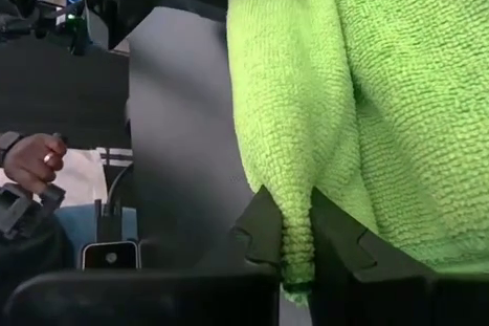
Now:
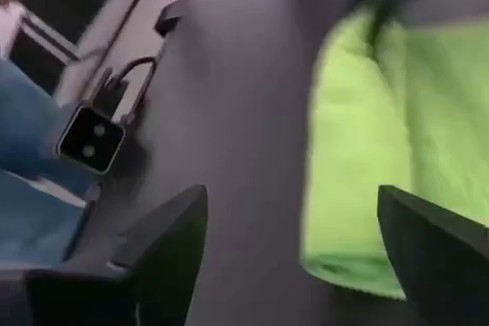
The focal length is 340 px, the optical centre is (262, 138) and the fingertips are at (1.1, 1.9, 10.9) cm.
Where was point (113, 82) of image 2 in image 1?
[107, 207]
